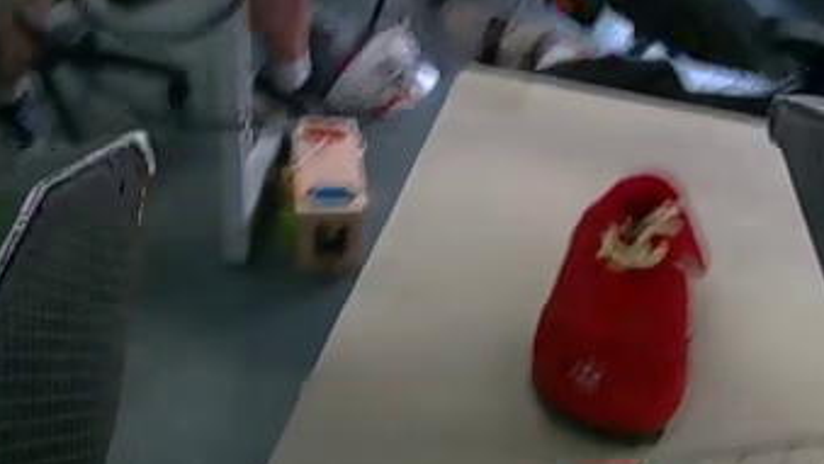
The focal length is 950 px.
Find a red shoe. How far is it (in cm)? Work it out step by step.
Position in the image: (608, 358)
Endpoints: (552, 290), (688, 317)
Apparent span = sqrt((688 - 552)^2 + (317 - 290)^2) = 139 px
Physical span: about 6.6 cm
Depth = focal length * physical span / apparent span = 950 * 6.6 / 139 = 45.1 cm
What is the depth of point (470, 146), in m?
0.652
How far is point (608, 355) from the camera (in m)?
0.436
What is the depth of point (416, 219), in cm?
57.5
